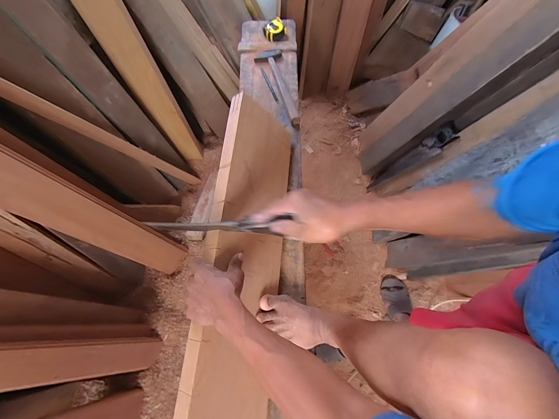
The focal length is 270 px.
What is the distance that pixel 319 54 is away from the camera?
1.324 meters

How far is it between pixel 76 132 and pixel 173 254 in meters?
0.440

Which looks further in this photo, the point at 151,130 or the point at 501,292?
the point at 151,130

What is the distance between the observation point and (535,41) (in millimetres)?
703

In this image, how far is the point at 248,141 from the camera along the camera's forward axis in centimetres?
60.4

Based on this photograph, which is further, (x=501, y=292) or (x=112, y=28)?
(x=112, y=28)

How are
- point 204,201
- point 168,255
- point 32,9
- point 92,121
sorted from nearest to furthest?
point 32,9 < point 92,121 < point 168,255 < point 204,201

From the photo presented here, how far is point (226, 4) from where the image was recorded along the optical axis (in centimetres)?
110.7

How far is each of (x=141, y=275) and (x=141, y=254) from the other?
0.148 metres

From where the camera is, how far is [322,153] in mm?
1392

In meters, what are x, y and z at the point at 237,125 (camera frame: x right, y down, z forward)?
(-0.092, -0.184, 0.586)

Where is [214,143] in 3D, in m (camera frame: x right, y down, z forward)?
(-0.294, -0.298, 1.217)

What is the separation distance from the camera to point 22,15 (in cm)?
57.1

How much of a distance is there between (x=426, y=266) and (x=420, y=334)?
3.277 ft

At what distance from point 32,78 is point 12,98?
6.2 cm

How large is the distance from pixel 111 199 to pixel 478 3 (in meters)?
1.702

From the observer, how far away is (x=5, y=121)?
0.612 metres

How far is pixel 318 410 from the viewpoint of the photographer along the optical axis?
304 millimetres

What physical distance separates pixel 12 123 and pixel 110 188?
0.957 ft

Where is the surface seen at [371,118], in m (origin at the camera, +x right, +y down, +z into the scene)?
(0.476, -0.468, 1.383)

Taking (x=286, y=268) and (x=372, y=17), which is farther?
(x=372, y=17)

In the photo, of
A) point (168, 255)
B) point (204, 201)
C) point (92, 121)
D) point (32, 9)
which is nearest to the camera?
point (32, 9)

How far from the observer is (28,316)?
602mm
